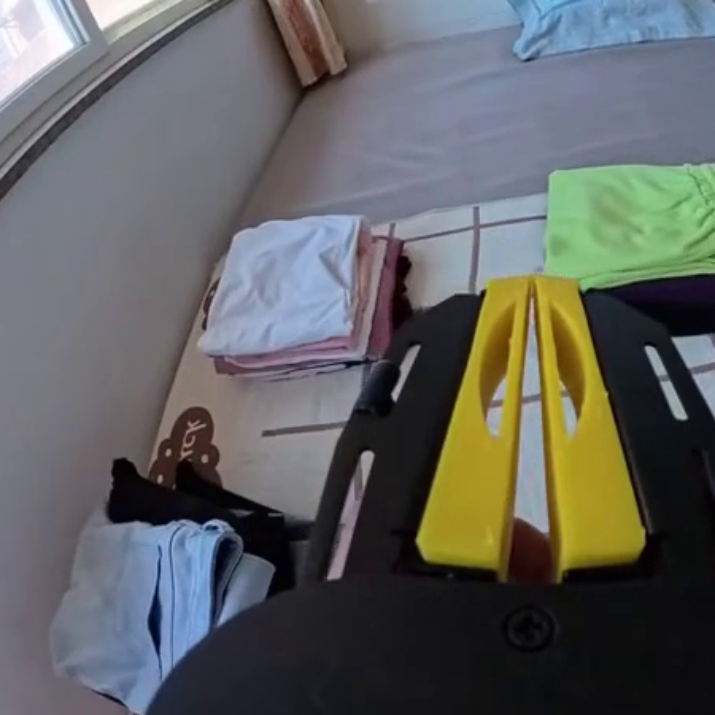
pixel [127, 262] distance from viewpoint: 96 centimeters
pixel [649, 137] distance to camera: 81 centimeters
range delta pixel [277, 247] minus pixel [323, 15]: -72 centimeters
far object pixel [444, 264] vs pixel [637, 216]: Pixel [444, 264]
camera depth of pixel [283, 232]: 83 centimeters
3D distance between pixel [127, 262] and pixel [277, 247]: 40 centimeters
